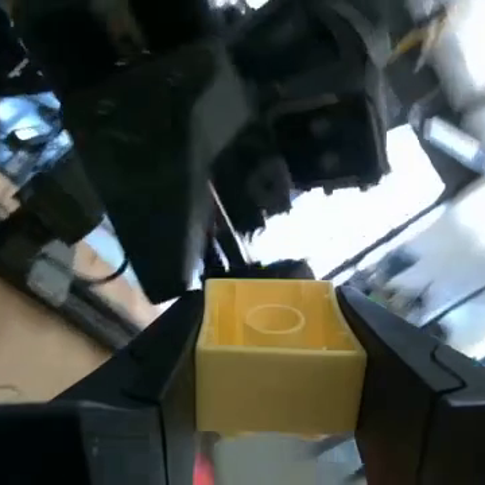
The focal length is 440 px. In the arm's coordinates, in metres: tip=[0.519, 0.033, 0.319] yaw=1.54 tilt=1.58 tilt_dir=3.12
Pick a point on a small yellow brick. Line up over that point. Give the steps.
Small yellow brick: pixel (276, 357)
Going straight down, the gripper lands at: (276, 316)
Error right in the image ≈ -0.006 m
Error up in the image ≈ -0.026 m
Image right, in the arm's axes = (cos(yaw), sin(yaw)) = (cos(1.54), sin(1.54)) = (0.031, 1.000)
Image up, in the arm's axes = (-sin(yaw), cos(yaw)) = (-1.000, 0.031)
Move = error right × image right + error up × image up = -0.006 × (0.031, 1.000) + (-0.026) × (-1.000, 0.031) = (0.026, -0.007) m
New position = tip + move = (0.519, 0.033) + (0.026, -0.007) = (0.545, 0.026) m
Distance to move = √(0.026² + (-0.007)²) = 0.027 m
Lined up before moving (within 0.02 m)? 0.027 ≥ 0.02, so no
